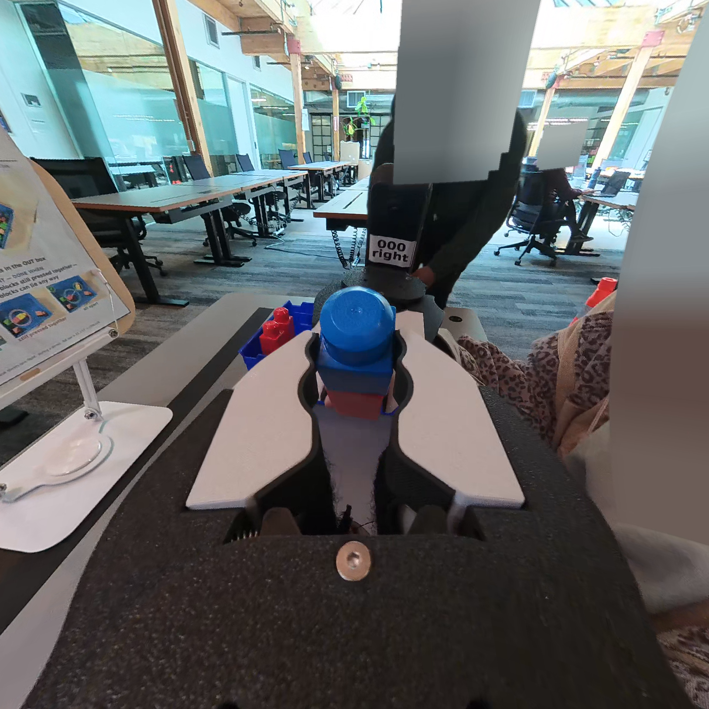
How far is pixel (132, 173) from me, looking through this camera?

I'd say 4.687 m.

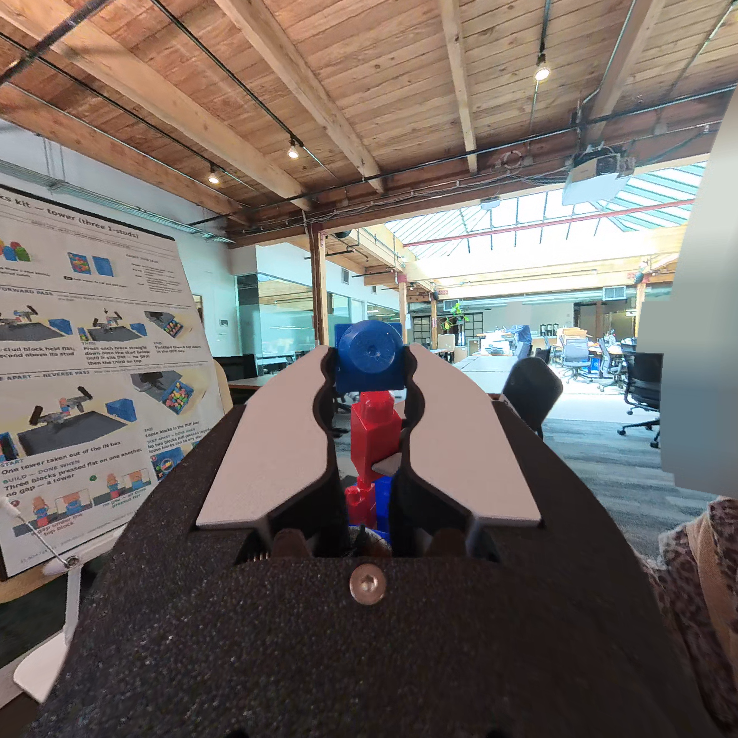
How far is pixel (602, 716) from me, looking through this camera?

I'd say 0.038 m.

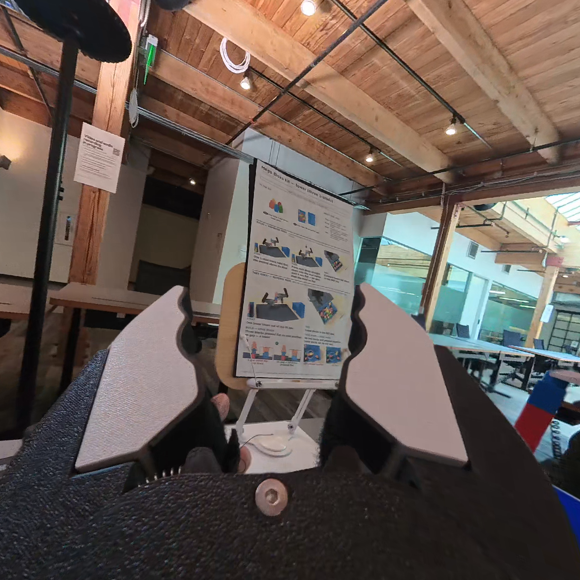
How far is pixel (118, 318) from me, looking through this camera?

I'd say 1.518 m.

